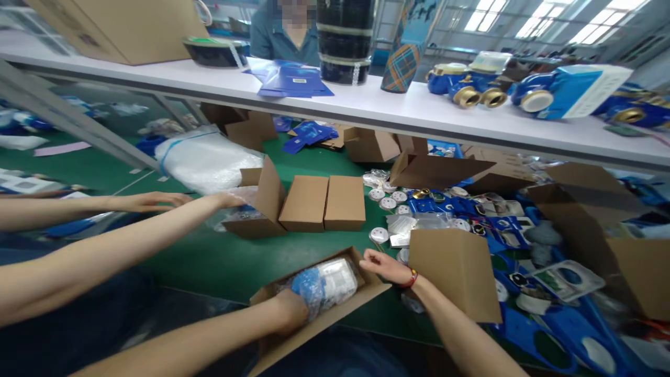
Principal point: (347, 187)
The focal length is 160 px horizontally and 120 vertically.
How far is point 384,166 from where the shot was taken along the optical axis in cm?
89.2

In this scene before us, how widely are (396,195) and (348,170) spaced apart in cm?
28.0

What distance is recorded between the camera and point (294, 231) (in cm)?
55.1

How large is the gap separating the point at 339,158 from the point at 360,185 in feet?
1.249

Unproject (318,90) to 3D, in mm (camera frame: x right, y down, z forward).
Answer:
(-57, -255, 320)

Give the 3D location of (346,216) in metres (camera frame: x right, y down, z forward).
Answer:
(0.000, 0.115, 0.488)

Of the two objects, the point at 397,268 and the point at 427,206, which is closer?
the point at 397,268

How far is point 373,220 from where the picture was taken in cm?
64.5

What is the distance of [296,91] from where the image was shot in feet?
1.012

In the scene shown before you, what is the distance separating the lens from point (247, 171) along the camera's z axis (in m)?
0.512

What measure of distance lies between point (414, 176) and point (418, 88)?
0.395 metres

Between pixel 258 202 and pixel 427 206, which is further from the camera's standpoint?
pixel 427 206

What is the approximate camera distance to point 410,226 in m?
0.546

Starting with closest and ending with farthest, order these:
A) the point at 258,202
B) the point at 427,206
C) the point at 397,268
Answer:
the point at 397,268, the point at 258,202, the point at 427,206

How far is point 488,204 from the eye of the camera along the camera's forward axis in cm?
65.0

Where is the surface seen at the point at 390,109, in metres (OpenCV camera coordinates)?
(0.081, -0.193, 0.300)

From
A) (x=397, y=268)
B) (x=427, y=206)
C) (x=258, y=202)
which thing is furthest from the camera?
(x=427, y=206)

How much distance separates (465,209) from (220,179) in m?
1.007

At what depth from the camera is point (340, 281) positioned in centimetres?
39.1

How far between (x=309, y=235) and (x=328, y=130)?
28.88 inches

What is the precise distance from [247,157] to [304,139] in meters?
0.350

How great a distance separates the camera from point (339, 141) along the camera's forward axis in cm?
91.6
